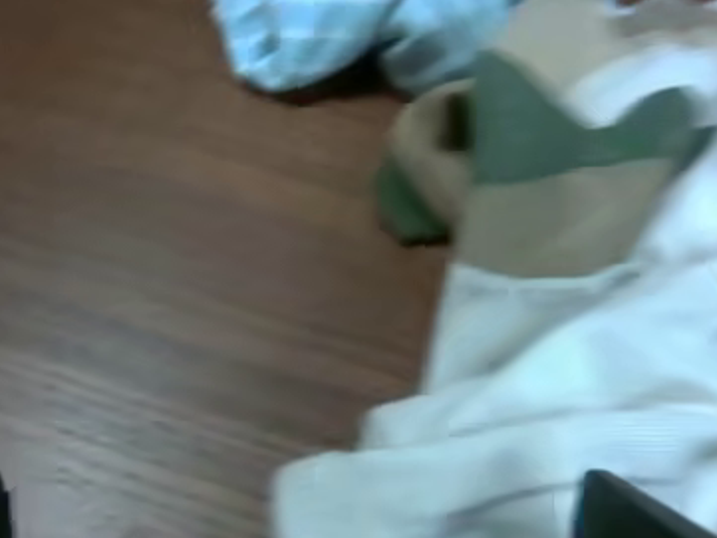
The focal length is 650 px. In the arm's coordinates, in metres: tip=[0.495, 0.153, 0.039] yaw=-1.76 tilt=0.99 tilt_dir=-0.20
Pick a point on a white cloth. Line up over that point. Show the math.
White cloth: at (652, 372)
Spot straight below the gripper: (290, 533)
Gap right in the picture ~ 0.072 m
Gap up in the picture ~ 0.031 m
Picture right, in the arm's axes = (cos(yaw), sin(yaw)) = (cos(-1.76), sin(-1.76)) = (-0.188, -0.982)
Picture up, in the arm's axes = (-sin(yaw), cos(yaw)) = (0.982, -0.188)
Move = gap right * picture right + gap up * picture up = 0.072 * (-0.188, -0.982) + 0.031 * (0.982, -0.188) = (0.017, -0.077) m
Target = tip + move = (0.495, 0.153) + (0.017, -0.077) = (0.512, 0.076) m
Distance to move = sqrt(0.017**2 + (-0.077)**2) = 0.079 m
Lined up before the move (within 0.02 m)? 0.079 >= 0.02, so no
